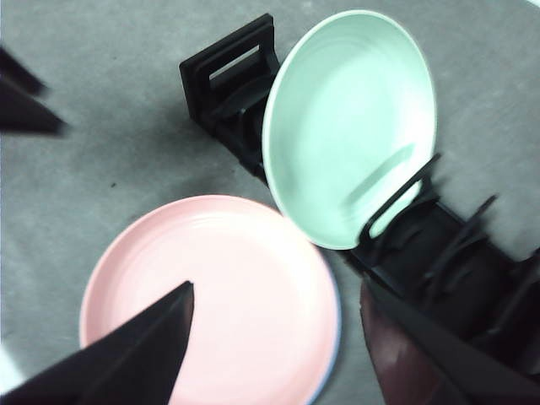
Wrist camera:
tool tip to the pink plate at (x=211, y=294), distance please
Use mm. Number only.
231
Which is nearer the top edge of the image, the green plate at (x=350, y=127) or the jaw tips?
the green plate at (x=350, y=127)
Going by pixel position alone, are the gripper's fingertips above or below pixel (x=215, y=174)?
below
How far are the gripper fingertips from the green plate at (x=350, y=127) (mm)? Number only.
256
